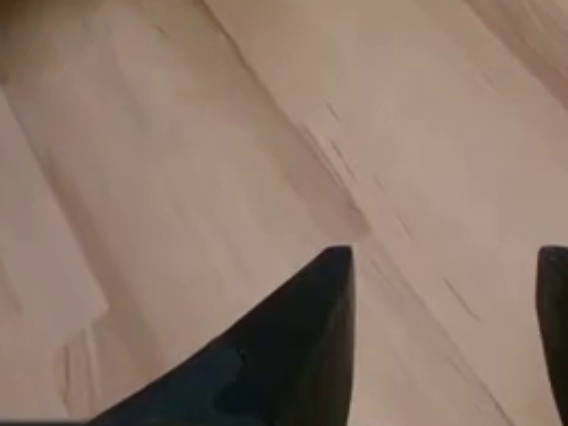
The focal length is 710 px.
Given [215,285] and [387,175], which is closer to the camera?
[387,175]

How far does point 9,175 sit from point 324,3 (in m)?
0.219

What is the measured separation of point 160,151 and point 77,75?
0.086m

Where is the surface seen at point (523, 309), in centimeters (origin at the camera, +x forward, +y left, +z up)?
(31.6, -10.9, -4.4)

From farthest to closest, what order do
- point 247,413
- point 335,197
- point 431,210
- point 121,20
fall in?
point 121,20 → point 335,197 → point 431,210 → point 247,413

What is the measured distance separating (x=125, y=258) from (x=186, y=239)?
0.038 m

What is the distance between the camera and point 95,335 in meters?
0.405

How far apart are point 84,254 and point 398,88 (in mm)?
200

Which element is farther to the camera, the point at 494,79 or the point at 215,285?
the point at 215,285

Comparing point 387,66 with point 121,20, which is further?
point 121,20

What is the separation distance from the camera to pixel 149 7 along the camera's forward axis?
44.9cm

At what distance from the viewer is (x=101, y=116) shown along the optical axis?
17.40 inches

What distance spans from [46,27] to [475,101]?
28.9 centimetres

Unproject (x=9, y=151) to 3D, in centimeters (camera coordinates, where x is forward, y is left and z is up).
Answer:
(46.3, 16.7, 3.9)

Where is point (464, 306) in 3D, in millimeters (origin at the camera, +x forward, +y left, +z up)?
(327, -84, -44)

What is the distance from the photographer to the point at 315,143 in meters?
0.379

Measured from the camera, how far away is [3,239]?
44.8 centimetres

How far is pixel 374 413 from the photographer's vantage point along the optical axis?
33.3cm

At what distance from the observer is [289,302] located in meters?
0.086

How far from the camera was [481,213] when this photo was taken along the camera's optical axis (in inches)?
13.15

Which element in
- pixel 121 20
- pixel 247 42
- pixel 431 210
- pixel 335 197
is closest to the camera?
pixel 431 210

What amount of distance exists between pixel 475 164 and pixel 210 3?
0.194 metres

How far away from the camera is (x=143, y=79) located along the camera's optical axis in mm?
436
